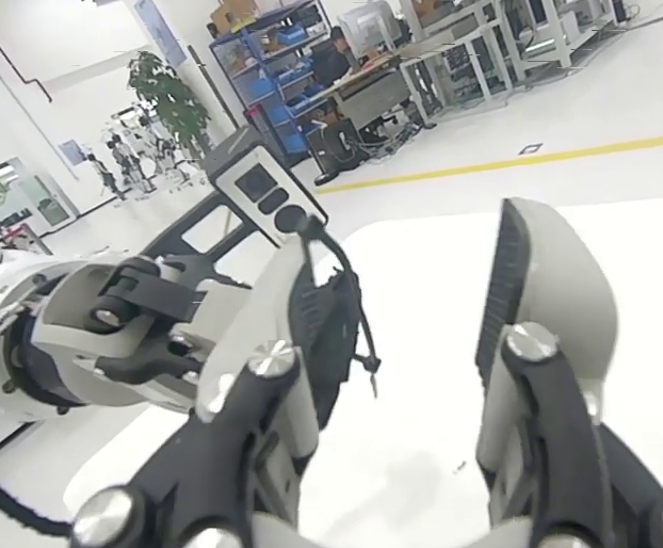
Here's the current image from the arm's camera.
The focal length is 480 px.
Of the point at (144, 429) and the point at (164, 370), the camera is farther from the point at (144, 429).
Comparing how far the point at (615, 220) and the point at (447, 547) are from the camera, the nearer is the point at (447, 547).
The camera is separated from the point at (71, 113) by six hundred seventy-seven centimetres.
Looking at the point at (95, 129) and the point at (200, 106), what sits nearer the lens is the point at (200, 106).
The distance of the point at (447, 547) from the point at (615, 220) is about thirty-nine centimetres.
